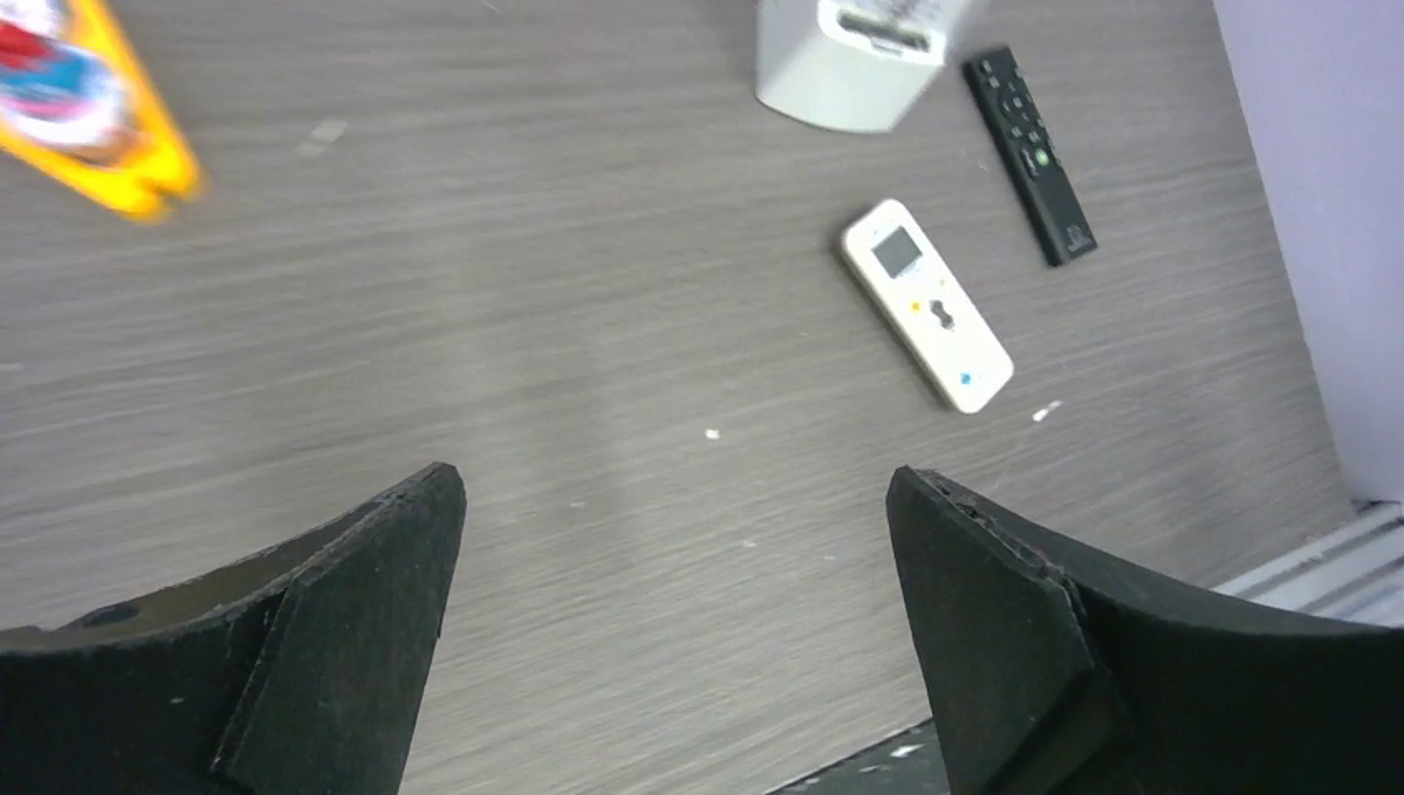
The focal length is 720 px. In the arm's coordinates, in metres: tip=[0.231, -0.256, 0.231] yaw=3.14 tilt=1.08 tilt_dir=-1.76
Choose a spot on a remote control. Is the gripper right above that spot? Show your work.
Remote control: at (904, 274)
Spot straight below the gripper: (542, 509)
Gap right in the image ≈ 0.199 m
Gap up in the image ≈ 0.136 m
Image right, in the arm's axes = (cos(yaw), sin(yaw)) = (cos(3.14), sin(3.14)) = (-1.000, 0.002)
Image up, in the arm's axes = (-sin(yaw), cos(yaw)) = (-0.002, -1.000)
Move = gap right × image right + gap up × image up = 0.199 × (-1.000, 0.002) + 0.136 × (-0.002, -1.000) = (-0.199, -0.136) m
New position = tip + move = (0.231, -0.256) + (-0.199, -0.136) = (0.032, -0.392) m
Length of the move = √((-0.199)² + (-0.136)²) = 0.241 m
Lined up (within 0.02 m)? 0.241 ≥ 0.02, so no
